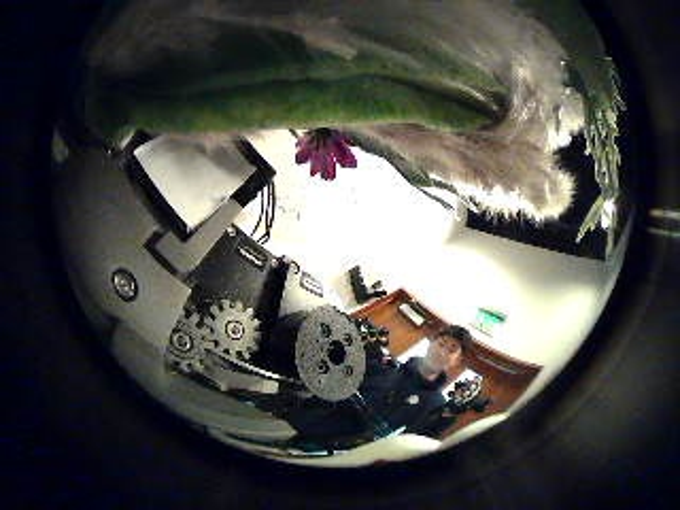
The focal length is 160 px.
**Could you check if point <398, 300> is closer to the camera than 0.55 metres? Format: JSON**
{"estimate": false}

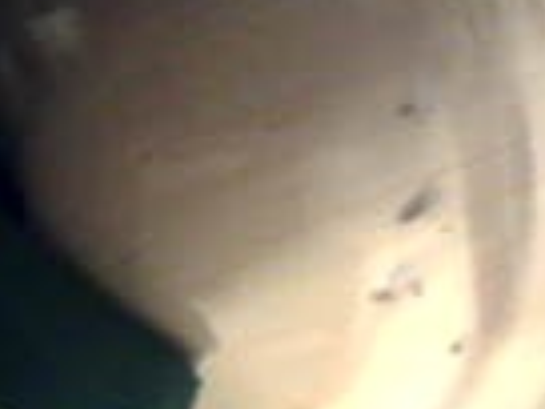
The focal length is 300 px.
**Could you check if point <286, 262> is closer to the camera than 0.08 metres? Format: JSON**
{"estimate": true}

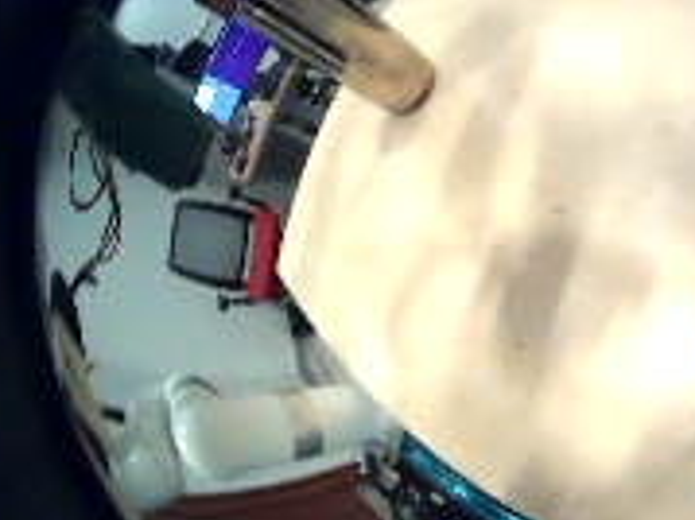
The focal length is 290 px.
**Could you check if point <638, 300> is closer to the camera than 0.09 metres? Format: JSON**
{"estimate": false}

